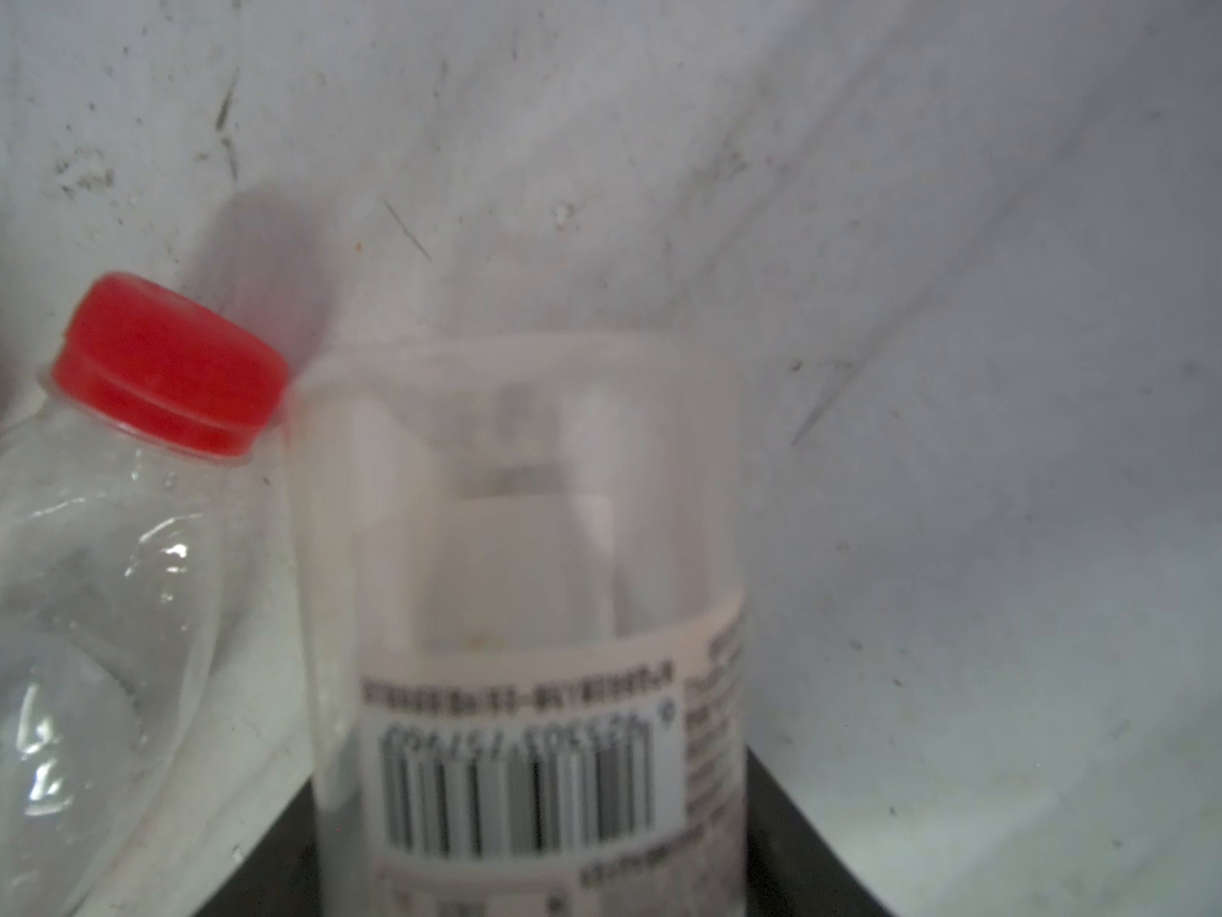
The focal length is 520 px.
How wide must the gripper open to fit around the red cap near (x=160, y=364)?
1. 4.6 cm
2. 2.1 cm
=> 2
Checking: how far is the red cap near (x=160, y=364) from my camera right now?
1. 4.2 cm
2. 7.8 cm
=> 2
